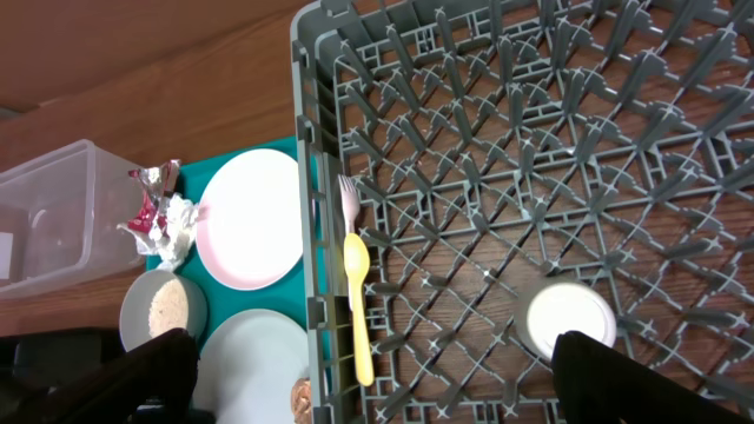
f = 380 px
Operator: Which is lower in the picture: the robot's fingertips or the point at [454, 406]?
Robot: The point at [454, 406].
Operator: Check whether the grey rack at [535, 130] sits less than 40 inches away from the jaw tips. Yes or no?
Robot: Yes.
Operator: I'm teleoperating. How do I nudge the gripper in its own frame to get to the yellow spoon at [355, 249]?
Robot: 0.8 inches left, 5.2 inches down, 10.9 inches forward.
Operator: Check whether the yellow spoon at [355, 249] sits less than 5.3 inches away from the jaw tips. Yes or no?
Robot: No.
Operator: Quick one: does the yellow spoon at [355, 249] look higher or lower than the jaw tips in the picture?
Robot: Higher.
